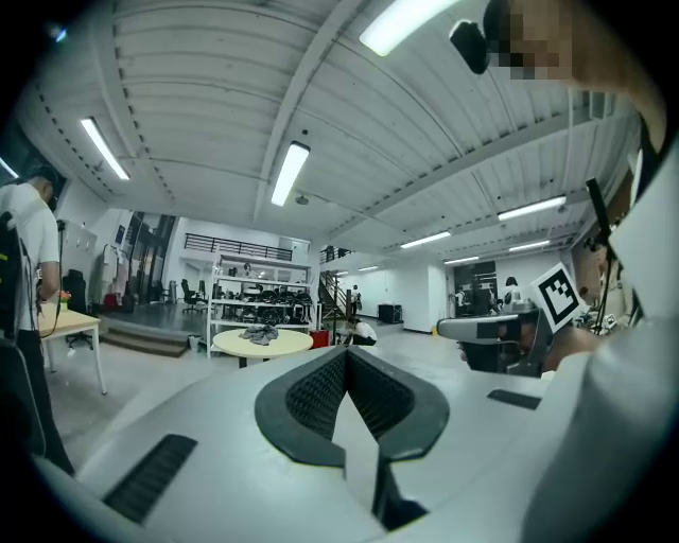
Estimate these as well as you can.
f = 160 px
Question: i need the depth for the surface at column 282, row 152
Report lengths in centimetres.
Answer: around 163.1 centimetres

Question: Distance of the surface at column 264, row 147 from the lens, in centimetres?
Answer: around 153.7 centimetres

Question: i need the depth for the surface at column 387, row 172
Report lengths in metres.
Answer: around 1.957 metres

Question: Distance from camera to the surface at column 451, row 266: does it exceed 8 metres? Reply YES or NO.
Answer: NO

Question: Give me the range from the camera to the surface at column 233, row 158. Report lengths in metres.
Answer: around 1.618 metres

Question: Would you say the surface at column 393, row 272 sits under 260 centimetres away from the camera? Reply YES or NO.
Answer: NO

